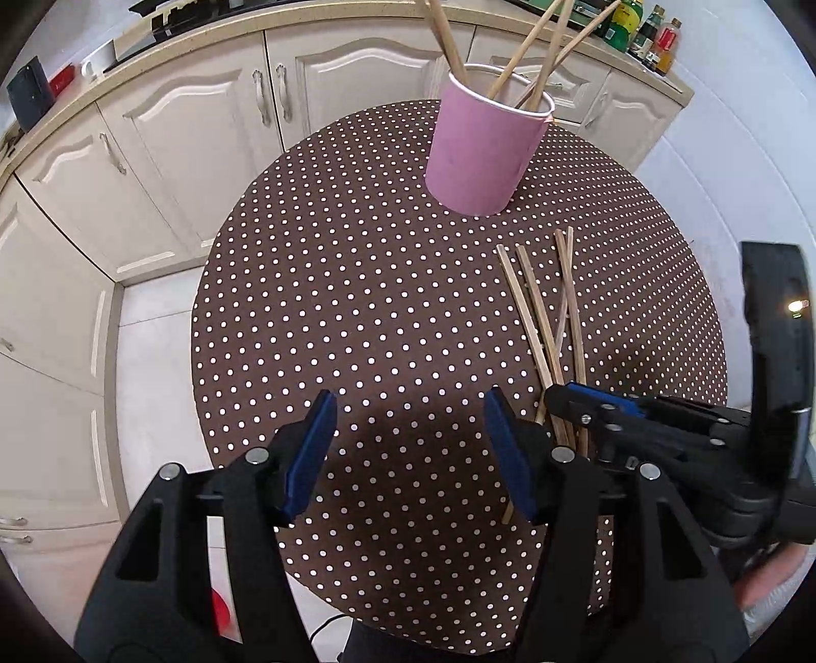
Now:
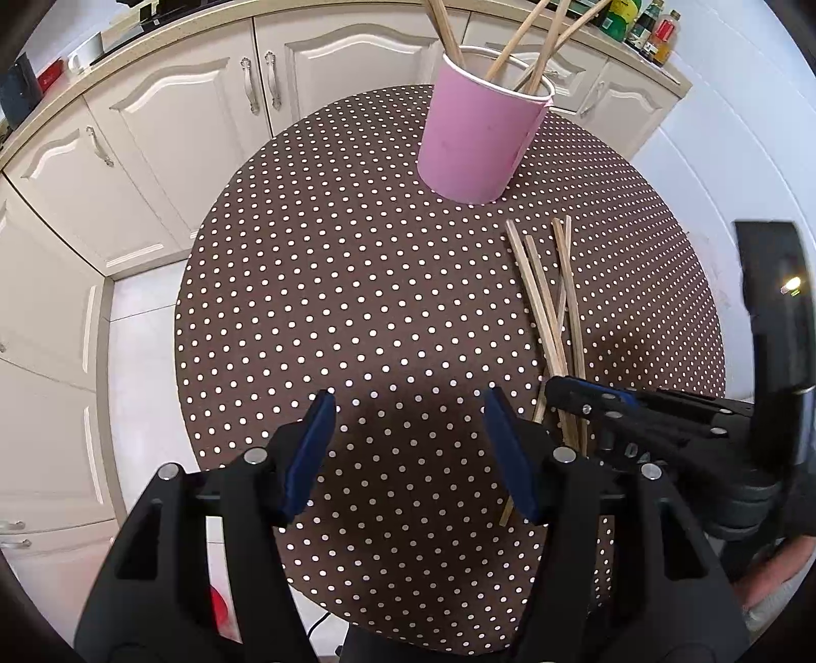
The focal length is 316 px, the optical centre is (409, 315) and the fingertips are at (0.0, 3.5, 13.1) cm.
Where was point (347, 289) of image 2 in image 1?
[358, 296]
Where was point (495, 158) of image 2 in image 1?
[498, 172]
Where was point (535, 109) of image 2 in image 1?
[536, 125]
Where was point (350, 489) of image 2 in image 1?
[358, 486]
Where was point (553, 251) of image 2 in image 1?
[555, 261]
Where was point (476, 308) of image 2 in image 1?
[481, 315]
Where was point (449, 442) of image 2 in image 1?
[453, 443]
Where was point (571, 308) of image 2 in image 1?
[572, 315]
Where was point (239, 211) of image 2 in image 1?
[255, 221]
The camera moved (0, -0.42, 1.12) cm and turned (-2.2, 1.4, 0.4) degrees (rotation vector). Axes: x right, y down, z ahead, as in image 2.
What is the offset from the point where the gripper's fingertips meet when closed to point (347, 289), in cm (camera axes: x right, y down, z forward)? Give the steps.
Same point in image 1: (358, 296)
Lens distortion: small
Corrected for the turn = (358, 296) rotated by (2.2, -1.4, -0.4) degrees = (350, 284)
Parallax in y = 284 - 289 = -5 px, too small to triangulate
Depth by eye ≈ 20.1 cm
Right of the camera = (x - centre x) * depth / focal length = (347 - 409) * 20.1 / 316 = -3.9 cm
Down from the camera = (y - centre y) * depth / focal length = (289 - 315) * 20.1 / 316 = -1.7 cm
From the fingertips = (right, down, depth) - fingertips = (-3.9, -1.7, 20.1) - (0.0, 3.5, 13.1) = (-3.9, -5.2, 7.0) cm
Is that point where the fingertips would close? no
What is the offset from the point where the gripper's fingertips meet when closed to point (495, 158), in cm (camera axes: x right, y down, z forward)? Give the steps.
Same point in image 1: (498, 172)
Lens distortion: too large to triangulate
Depth by eye ≈ 19.7 cm
Right of the camera ≈ 6.0 cm
Down from the camera ≈ -11.0 cm
From the fingertips = (right, down, depth) - fingertips = (6.0, -11.0, 19.7) - (0.0, 3.5, 13.1) = (6.0, -14.5, 6.6) cm
Is that point where the fingertips would close? no
